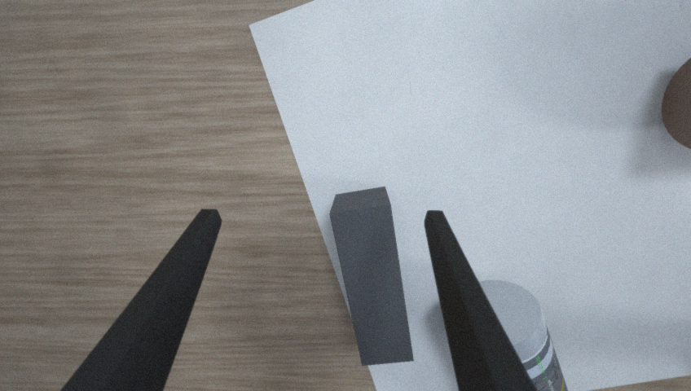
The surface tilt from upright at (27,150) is 90°.
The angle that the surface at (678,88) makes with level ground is 90°.
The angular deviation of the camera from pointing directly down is 17°.
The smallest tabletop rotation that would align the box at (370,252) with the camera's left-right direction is 79°.
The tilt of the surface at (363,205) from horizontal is 88°.
